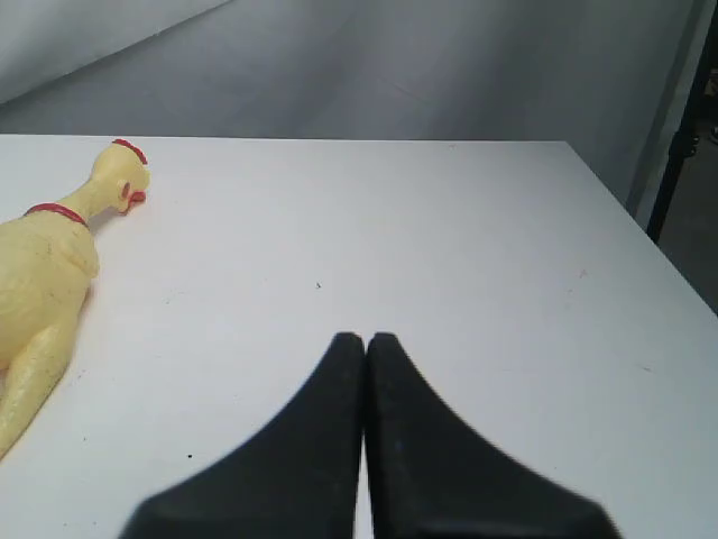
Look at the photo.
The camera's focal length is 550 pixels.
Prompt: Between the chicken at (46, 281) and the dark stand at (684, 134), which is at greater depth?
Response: The dark stand.

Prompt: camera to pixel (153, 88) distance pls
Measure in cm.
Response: 86.8 cm.

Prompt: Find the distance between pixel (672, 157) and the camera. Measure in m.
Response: 0.877 m.

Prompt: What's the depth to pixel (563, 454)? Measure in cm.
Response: 31.6 cm.

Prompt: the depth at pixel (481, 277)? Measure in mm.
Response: 452 mm.

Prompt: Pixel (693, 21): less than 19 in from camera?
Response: No.

